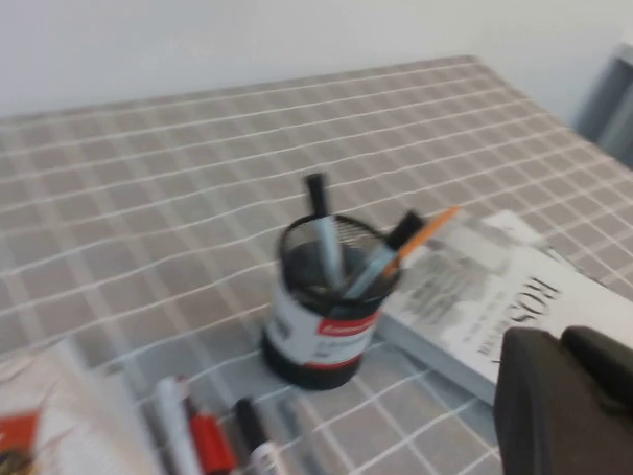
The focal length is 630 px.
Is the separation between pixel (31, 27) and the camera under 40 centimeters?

no

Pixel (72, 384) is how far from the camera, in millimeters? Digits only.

415

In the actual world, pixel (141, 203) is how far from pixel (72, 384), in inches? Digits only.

8.3

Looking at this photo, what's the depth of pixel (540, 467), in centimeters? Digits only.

6.6

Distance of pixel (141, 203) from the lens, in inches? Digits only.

23.0

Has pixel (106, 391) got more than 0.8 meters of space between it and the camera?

no

